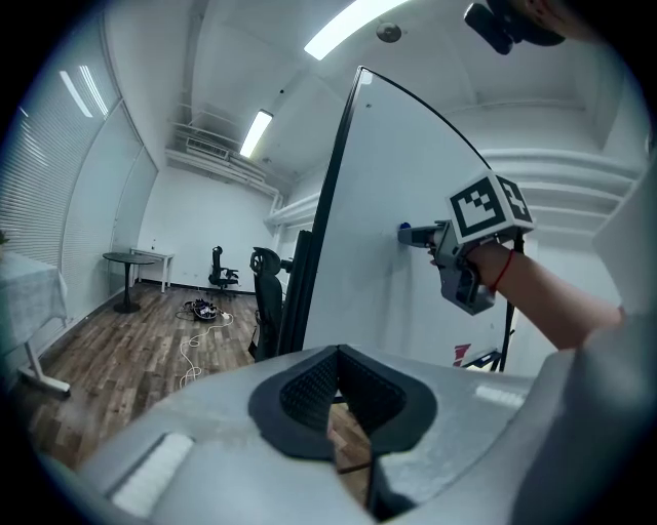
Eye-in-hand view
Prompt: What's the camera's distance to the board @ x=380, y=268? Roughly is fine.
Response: 29 centimeters.

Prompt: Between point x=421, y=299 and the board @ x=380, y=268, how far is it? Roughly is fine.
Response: 14 centimeters.

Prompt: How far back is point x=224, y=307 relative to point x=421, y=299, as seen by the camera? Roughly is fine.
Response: 236 centimeters.

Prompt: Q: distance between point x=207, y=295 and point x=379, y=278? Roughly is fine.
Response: 401 centimeters.

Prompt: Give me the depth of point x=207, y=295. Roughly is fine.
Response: 296 centimeters.

